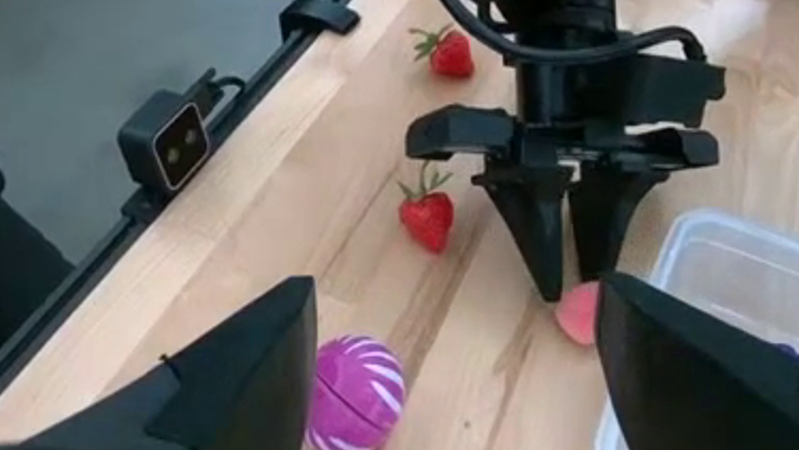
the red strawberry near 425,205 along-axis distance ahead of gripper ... 27 cm.
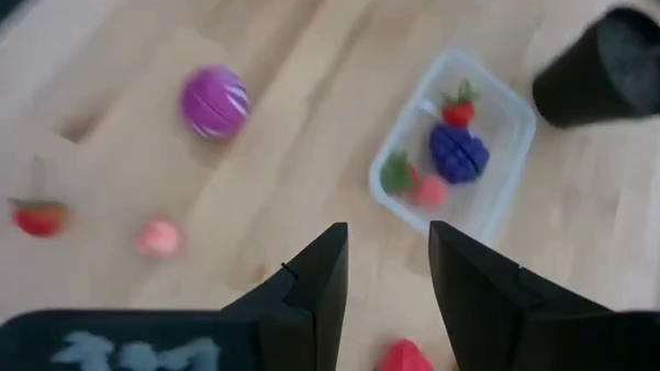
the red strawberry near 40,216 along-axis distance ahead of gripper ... 11 cm.
